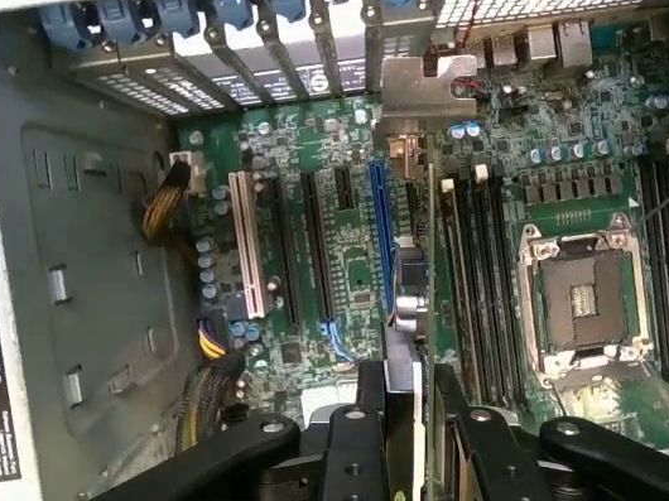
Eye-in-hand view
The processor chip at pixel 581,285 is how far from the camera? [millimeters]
302 millimeters.
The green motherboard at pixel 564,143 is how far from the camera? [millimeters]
301 millimeters.
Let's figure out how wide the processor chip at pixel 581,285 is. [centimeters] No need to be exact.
5 centimeters.
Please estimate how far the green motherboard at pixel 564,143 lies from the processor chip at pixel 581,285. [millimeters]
87 millimeters.
